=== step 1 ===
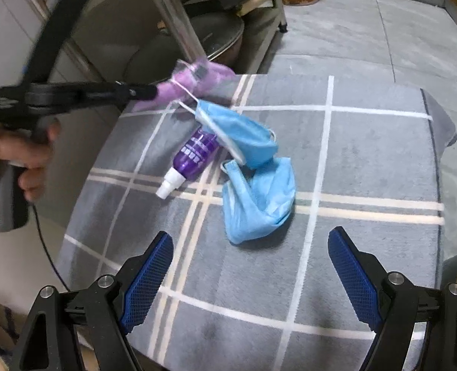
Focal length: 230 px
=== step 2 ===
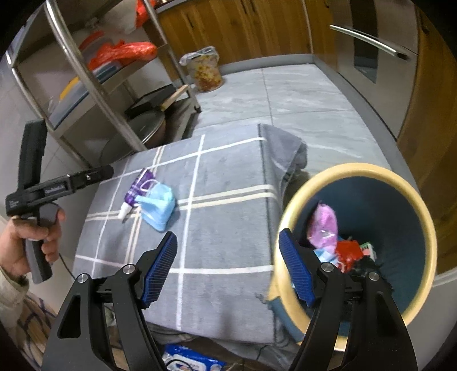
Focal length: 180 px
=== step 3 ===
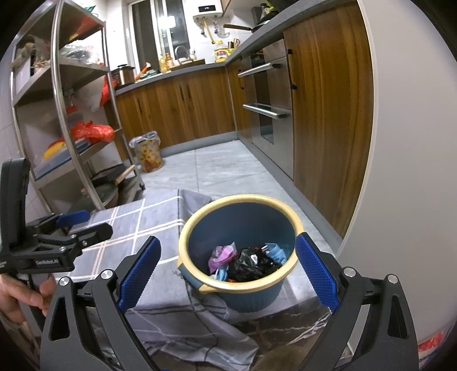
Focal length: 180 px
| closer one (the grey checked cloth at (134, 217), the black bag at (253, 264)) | the black bag |
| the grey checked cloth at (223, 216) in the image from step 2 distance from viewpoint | 27.5 cm |
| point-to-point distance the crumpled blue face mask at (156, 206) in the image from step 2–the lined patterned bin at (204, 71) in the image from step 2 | 107.7 cm |
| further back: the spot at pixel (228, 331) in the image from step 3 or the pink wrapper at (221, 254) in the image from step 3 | the pink wrapper at (221, 254) in the image from step 3 |
